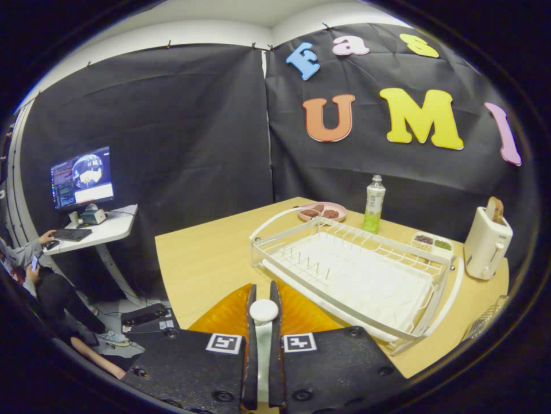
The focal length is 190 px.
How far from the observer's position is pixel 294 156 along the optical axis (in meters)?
1.029

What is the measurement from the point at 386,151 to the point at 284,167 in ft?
2.048

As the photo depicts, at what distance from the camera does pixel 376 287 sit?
301 millimetres

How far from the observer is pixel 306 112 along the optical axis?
933 mm

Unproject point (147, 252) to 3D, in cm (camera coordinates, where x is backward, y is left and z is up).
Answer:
(-83.1, 72.3, -29.0)

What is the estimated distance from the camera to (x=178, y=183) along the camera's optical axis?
0.859 m

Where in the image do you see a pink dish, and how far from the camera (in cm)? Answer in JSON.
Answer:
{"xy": [326, 207], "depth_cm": 82.6}

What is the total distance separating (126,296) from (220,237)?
98.6 cm

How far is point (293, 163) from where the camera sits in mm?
1070

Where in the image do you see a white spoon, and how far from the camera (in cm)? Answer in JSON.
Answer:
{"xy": [264, 311], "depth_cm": 8.6}

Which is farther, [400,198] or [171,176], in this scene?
[171,176]

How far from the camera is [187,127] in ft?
2.634

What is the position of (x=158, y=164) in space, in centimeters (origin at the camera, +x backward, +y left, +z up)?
(-78.1, 59.4, 25.6)

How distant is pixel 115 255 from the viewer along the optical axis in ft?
2.316

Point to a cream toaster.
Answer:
[487, 241]

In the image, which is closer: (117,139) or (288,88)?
(117,139)

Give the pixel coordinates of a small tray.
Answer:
(432,241)

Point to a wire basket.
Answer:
(487, 321)

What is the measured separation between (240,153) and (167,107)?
0.531m

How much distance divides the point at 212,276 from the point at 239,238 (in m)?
0.198

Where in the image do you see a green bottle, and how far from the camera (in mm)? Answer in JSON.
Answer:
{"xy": [373, 204], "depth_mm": 531}

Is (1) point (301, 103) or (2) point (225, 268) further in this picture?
(1) point (301, 103)

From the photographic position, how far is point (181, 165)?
2.790 ft
